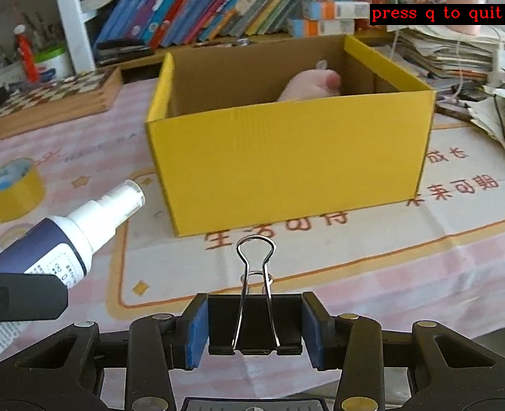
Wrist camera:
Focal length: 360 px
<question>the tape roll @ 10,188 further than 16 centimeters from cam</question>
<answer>Yep</answer>
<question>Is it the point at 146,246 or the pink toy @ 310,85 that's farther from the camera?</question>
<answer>The pink toy @ 310,85</answer>
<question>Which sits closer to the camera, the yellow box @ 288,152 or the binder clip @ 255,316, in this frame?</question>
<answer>The binder clip</answer>
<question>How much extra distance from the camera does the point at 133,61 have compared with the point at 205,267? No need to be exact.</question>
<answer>Approximately 41 centimeters</answer>
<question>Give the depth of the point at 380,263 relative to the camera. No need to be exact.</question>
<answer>Approximately 28 centimeters</answer>
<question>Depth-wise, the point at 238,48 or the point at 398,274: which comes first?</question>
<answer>The point at 398,274</answer>
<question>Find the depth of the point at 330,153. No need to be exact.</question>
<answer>Approximately 29 centimeters</answer>
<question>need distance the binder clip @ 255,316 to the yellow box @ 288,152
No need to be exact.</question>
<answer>Approximately 18 centimeters</answer>
